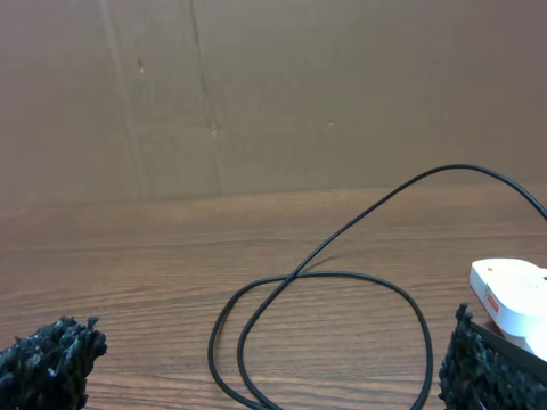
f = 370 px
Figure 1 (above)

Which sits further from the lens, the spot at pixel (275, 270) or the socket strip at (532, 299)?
the spot at pixel (275, 270)
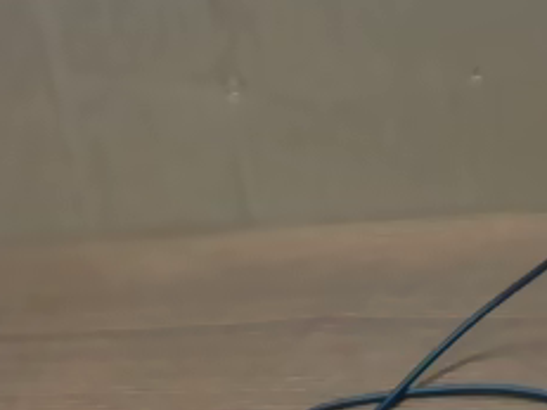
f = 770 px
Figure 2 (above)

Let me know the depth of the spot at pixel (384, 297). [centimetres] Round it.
52 centimetres
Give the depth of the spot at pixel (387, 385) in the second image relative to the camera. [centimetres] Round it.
43 centimetres
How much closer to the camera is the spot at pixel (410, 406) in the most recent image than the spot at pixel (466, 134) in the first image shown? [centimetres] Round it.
17 centimetres
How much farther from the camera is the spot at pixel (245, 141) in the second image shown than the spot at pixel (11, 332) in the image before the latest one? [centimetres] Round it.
26 centimetres
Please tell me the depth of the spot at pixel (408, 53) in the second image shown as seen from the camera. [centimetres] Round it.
59 centimetres
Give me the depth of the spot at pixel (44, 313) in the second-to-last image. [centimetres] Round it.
41 centimetres
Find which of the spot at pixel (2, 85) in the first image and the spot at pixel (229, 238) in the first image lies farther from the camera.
the spot at pixel (2, 85) in the first image
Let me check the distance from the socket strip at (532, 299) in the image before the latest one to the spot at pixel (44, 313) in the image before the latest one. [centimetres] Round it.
47 centimetres
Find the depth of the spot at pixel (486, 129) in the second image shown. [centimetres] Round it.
60 centimetres
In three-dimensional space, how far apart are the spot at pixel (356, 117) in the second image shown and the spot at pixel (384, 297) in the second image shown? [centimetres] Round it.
16 centimetres
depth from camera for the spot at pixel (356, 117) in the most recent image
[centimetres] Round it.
62 centimetres
